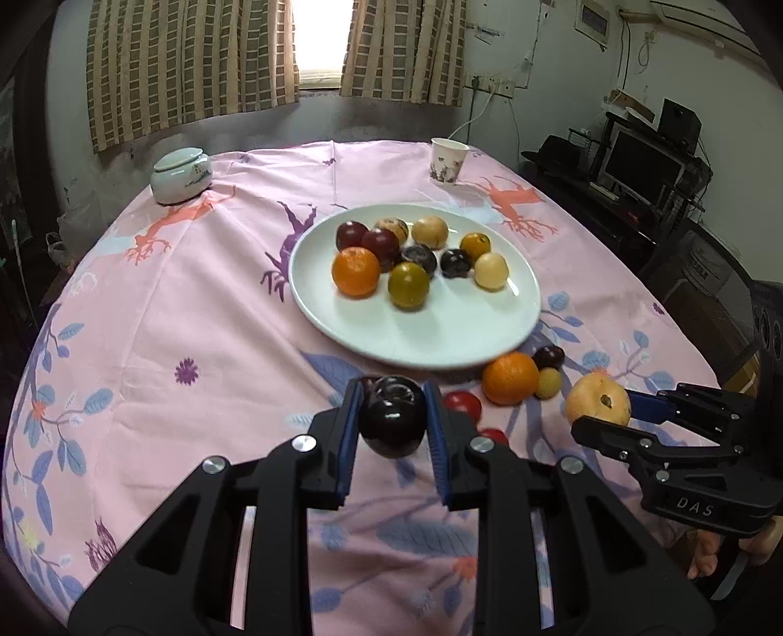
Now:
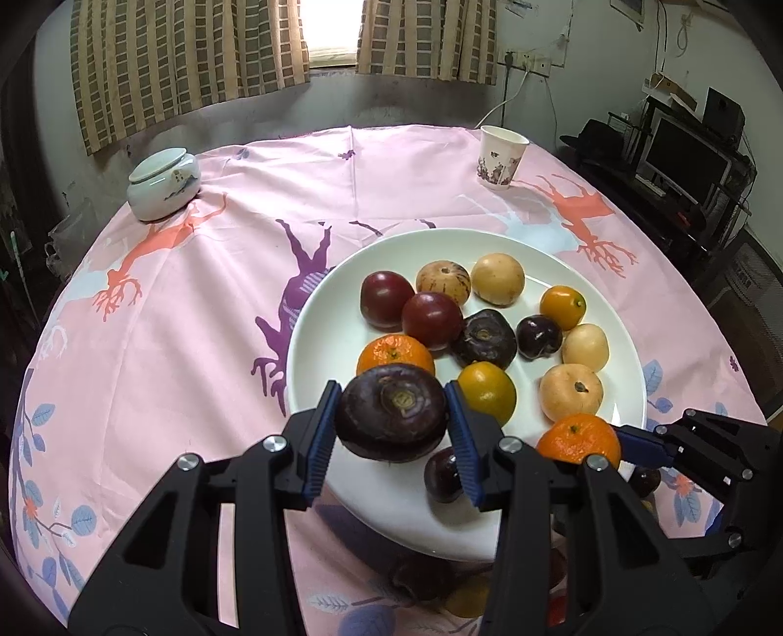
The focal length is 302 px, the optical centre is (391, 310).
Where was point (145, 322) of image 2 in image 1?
[175, 262]
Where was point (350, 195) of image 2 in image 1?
[330, 189]
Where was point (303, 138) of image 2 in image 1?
[294, 148]
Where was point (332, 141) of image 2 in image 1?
[317, 151]
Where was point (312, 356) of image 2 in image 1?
[304, 264]
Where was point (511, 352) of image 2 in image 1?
[431, 264]
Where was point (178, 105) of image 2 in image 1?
[182, 114]
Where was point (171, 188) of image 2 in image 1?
[191, 177]
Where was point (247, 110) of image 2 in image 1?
[242, 124]
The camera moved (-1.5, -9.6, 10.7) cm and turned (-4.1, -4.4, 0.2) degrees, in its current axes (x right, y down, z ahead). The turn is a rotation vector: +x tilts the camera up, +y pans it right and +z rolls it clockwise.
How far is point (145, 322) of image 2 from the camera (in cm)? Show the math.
In image 1: (175, 262)
Lens distortion: too large to triangulate
Depth by eye ≈ 22.2 cm
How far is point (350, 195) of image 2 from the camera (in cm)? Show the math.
In image 1: (330, 189)
Lens distortion: too large to triangulate
Depth by eye ≈ 37.0 cm
